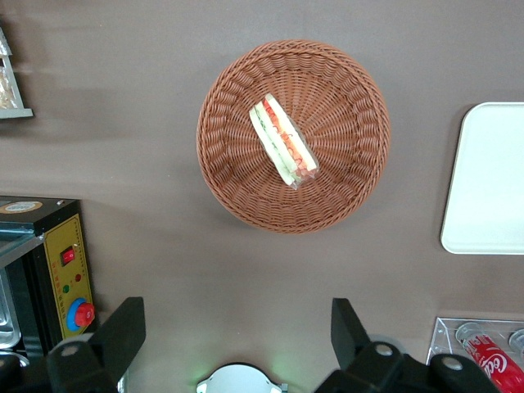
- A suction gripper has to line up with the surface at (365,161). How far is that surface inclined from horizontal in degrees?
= 63
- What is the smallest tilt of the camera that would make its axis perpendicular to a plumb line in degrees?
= 72
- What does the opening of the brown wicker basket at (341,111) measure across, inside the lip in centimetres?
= 27
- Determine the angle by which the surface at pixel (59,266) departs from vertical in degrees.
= 0
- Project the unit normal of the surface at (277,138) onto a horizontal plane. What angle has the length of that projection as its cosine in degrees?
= 47
